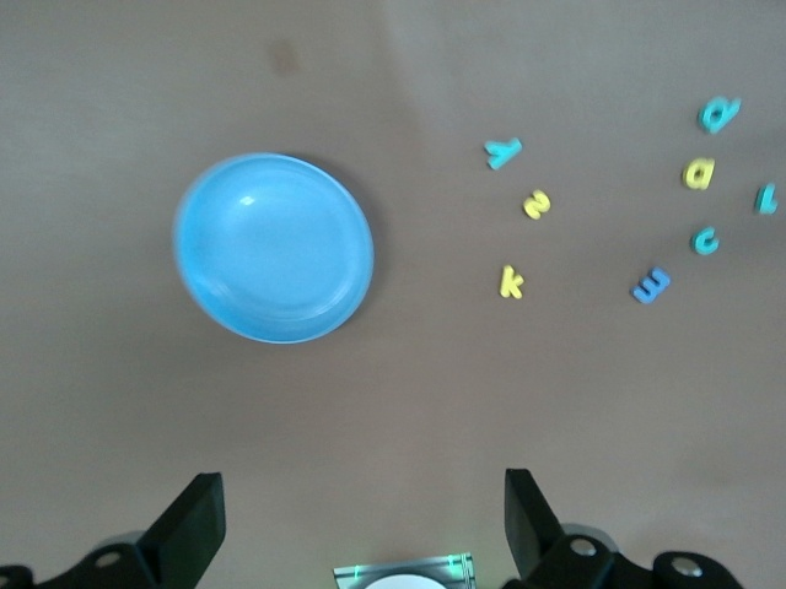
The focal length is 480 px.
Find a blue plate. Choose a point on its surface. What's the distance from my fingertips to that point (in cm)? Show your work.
Where the fingertips would meet: pixel (367, 479), depth ≈ 16.4 cm
Blue plate: pixel (274, 248), depth ≈ 50.1 cm
Forward = object depth − fingertip depth = 50.1 − 16.4 = 33.7 cm
Right of the fingertips ≈ -11.8 cm
Down from the fingertips ≈ -11.6 cm
Distance = √(forward² + right² + down²) = √(33.7² + (-11.8)² + (-11.6)²) = 37.5 cm
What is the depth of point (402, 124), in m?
0.462
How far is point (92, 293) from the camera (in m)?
0.524
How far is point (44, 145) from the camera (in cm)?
47.0
